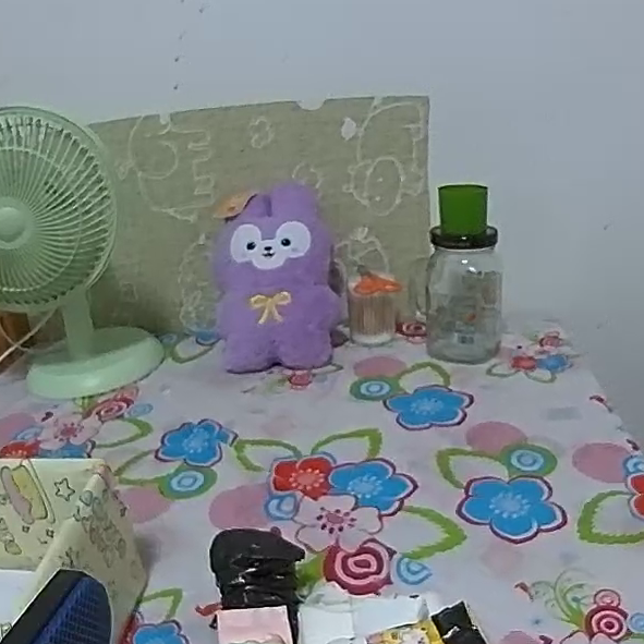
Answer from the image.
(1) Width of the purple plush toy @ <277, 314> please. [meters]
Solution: approx. 0.129 meters
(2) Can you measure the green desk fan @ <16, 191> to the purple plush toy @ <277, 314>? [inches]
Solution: approx. 12.0 inches
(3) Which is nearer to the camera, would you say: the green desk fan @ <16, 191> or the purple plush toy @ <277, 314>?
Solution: the green desk fan
